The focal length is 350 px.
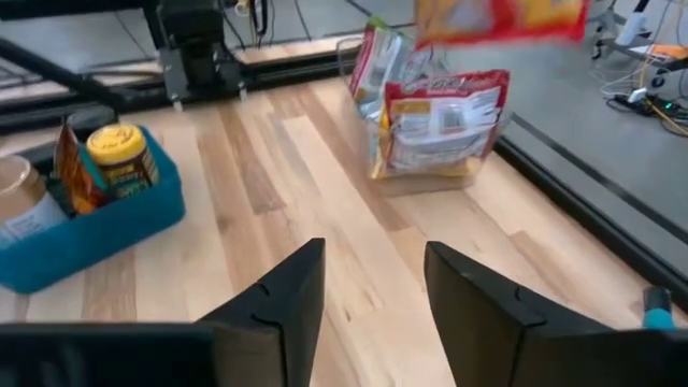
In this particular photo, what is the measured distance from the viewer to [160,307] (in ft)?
1.075

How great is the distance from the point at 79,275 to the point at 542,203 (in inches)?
21.10

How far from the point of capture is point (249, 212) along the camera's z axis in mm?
419

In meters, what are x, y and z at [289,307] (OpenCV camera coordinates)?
(-0.010, 0.021, 0.064)

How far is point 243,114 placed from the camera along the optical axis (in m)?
0.567

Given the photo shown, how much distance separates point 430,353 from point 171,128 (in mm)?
475

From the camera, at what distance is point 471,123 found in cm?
38.0

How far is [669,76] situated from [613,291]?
339.9 cm

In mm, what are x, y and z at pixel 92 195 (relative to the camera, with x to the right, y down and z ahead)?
(-254, 0, 350)

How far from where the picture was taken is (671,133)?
2.249m

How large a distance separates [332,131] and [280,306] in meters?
0.493

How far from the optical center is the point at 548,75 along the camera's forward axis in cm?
281.0

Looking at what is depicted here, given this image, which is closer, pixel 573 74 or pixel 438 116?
pixel 438 116

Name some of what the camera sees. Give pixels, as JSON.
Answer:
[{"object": "blurred packet", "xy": [500, 19]}]

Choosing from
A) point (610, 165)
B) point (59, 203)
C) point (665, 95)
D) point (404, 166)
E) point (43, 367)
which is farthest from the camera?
point (665, 95)

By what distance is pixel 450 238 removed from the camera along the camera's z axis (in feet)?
1.318

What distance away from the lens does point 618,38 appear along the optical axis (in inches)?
116.47

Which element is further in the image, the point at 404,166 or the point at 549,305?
the point at 404,166
